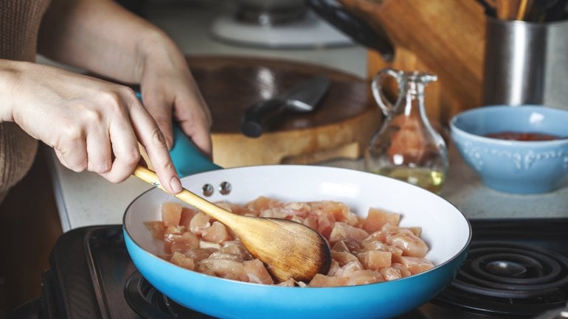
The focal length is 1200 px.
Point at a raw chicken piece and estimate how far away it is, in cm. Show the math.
Position in the image: (224, 269)
Endpoints: (199, 263), (248, 276)
Span in the image = √((248 - 199)² + (276 - 263)²) = 51 px
Actual span ≈ 3.8 cm
Depth = focal length · actual span / span in the image = 1200 · 3.8 / 51 = 89.4 cm
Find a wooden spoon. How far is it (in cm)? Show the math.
Position in the image: (265, 237)
Endpoints: (134, 171), (327, 268)
Span in the image = √((327 - 134)² + (268 - 171)²) = 216 px
Actual span ≈ 16.7 cm
Depth = focal length · actual span / span in the image = 1200 · 16.7 / 216 = 92.8 cm
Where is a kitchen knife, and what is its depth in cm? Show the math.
Position in the image: (284, 105)
Endpoints: (240, 129), (330, 81)
Span in the image = √((330 - 240)² + (129 - 81)²) = 102 px
Actual span ≈ 11.2 cm
Depth = focal length · actual span / span in the image = 1200 · 11.2 / 102 = 131.8 cm
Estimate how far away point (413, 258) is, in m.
0.94
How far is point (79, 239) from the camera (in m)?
1.05
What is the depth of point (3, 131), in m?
1.12
